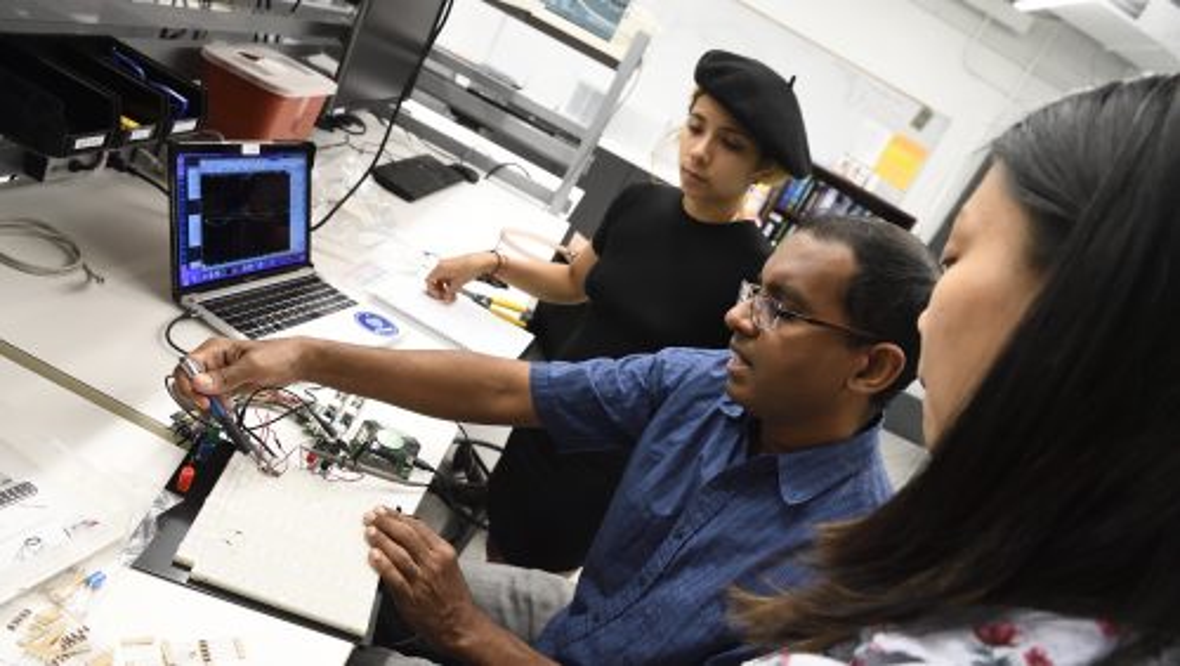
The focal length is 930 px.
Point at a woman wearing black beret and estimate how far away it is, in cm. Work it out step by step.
Pixel: (640, 291)
Endpoints: (494, 556), (768, 69)
Apparent size = √((768 - 494)² + (556 - 69)²) = 559 px
Physical size ≈ 96.4 cm
Depth = focal length · physical size / apparent size = 930 · 96.4 / 559 = 160.4 cm
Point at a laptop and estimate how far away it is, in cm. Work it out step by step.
Pixel: (256, 246)
Endpoints: (178, 142), (341, 341)
Apparent size = √((341 - 178)² + (341 - 142)²) = 257 px
Physical size ≈ 36.2 cm
Depth = focal length · physical size / apparent size = 930 · 36.2 / 257 = 131.0 cm
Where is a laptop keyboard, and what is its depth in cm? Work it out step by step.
Pixel: (279, 305)
Endpoints: (206, 308), (355, 301)
Apparent size = √((355 - 206)² + (308 - 301)²) = 149 px
Physical size ≈ 21.2 cm
Depth = focal length · physical size / apparent size = 930 · 21.2 / 149 = 132.3 cm
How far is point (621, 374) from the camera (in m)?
1.295
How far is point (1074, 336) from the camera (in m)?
0.634
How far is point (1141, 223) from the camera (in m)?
0.618
